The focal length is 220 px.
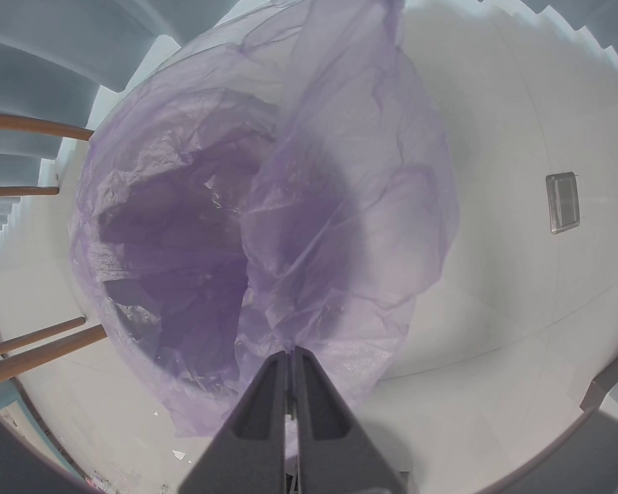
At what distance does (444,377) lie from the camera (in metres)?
0.374

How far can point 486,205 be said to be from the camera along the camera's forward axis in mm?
325

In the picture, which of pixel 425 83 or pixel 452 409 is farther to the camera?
pixel 452 409

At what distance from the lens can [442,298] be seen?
35.7cm

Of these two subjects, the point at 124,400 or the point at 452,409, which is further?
the point at 124,400

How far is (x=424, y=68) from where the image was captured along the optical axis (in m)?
0.300

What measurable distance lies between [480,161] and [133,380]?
1.026 meters

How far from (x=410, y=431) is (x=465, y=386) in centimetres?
16.7

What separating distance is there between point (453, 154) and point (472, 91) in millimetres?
142

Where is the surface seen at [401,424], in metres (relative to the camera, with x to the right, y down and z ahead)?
(0.217, 0.403, 0.397)

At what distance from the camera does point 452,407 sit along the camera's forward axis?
14.91 inches

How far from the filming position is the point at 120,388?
0.506 meters

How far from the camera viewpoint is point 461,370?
36.8cm

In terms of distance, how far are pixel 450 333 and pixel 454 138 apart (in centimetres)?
35.4

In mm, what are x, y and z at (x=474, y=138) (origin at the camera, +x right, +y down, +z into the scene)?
(296, -190, 310)

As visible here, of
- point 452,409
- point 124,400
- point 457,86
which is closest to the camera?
point 457,86

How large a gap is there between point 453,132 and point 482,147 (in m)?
0.064

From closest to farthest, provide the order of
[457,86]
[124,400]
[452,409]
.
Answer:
[457,86], [452,409], [124,400]

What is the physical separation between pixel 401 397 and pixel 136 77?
3.088 feet

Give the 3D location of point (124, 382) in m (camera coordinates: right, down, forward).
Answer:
(-0.595, 0.447, 0.498)

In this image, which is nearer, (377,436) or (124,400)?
(377,436)

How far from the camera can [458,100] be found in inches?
11.91

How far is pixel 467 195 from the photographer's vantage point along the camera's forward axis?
1.074 feet
